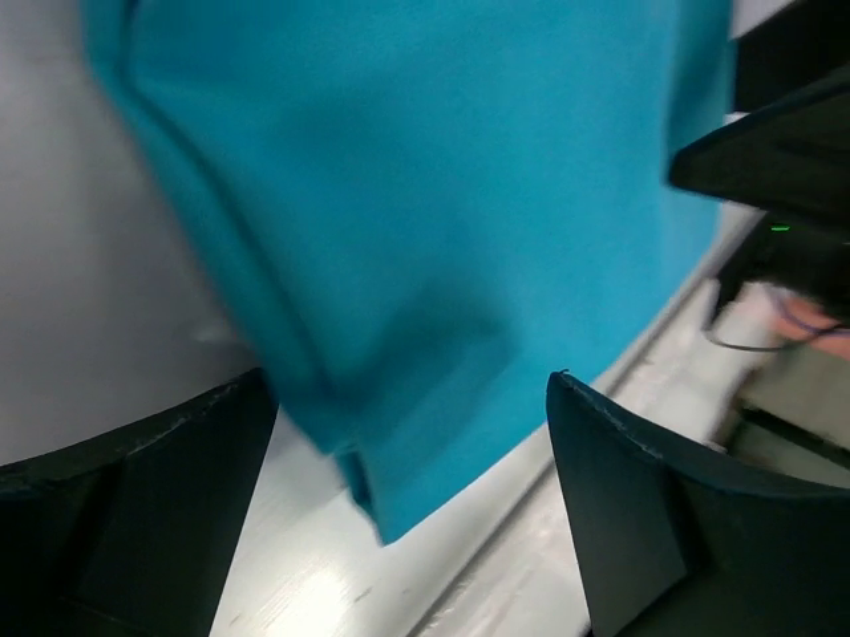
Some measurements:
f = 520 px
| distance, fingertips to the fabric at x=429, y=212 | 4.8 centimeters |
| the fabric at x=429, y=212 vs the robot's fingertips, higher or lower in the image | higher |
